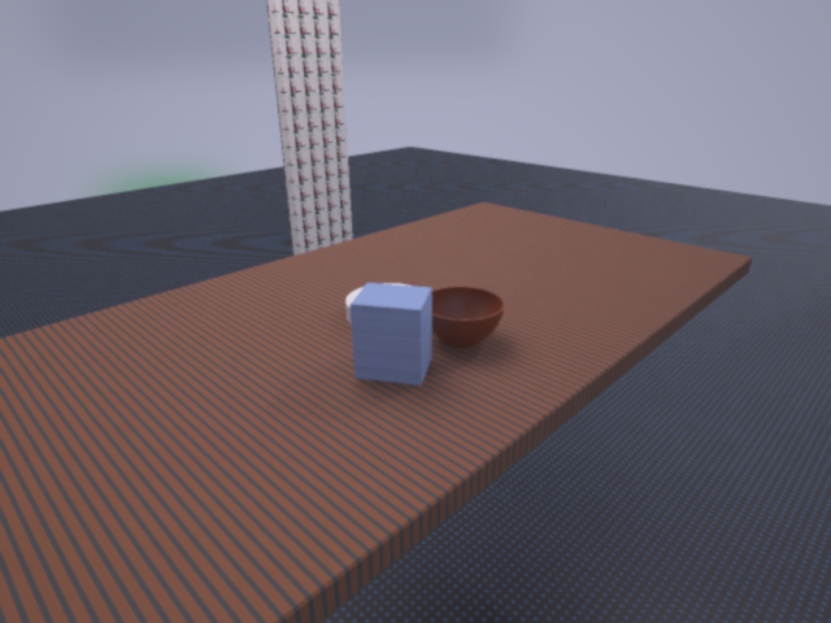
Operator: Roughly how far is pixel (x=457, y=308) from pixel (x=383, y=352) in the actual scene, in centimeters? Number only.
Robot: 16.4
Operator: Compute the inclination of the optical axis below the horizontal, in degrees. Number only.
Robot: 25
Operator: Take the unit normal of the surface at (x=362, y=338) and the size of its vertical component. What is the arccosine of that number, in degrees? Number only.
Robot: 90
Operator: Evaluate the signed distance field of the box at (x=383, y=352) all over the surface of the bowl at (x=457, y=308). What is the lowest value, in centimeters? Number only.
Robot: 0.9
